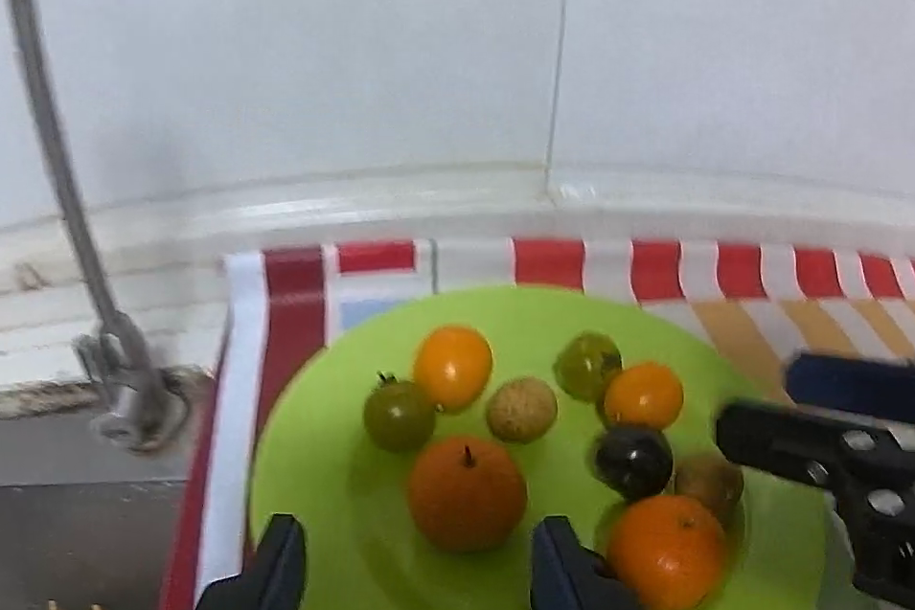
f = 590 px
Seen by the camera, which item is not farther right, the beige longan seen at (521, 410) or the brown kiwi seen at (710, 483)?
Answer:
the beige longan
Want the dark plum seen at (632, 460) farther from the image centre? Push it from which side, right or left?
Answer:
left
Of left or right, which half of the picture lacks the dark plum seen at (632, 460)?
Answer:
left
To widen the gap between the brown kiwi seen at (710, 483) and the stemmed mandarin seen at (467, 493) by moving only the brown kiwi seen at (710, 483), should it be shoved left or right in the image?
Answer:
right
